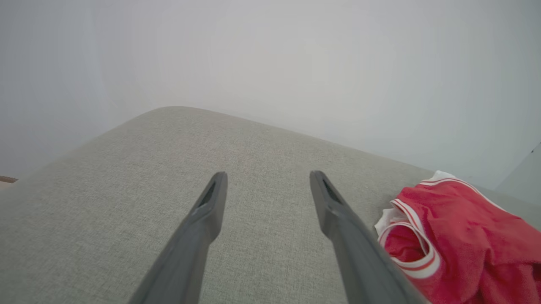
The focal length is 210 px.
Estimate depth: the point at <131, 128>. (in mm) Return JSON.
Answer:
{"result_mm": 374}
camera to the garment at <460, 237> longer than camera to the point at <471, 19>? Return JSON.
Answer:
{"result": false}
Q: distance between the point at <131, 128> and the garment at <460, 237> in mm? Return JSON.
Answer:
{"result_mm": 477}
Which is nearer in depth, the point at <472, 146> or the point at <353, 194>? Return JSON.
Answer:
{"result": "point at <353, 194>"}
Depth to the point at <264, 135>, please. (in mm) Return JSON.
Answer:
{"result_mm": 421}
In this picture, how far from the camera is the point at <458, 213> in mm? Return JSON.
Answer:
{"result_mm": 204}
Depth to the point at <410, 92>, please. (in mm) Return JSON.
Answer:
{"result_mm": 552}
Work out how far the point at <410, 92> is from the point at <264, 135>. (in mm) Return JSON.
Answer:
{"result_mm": 426}
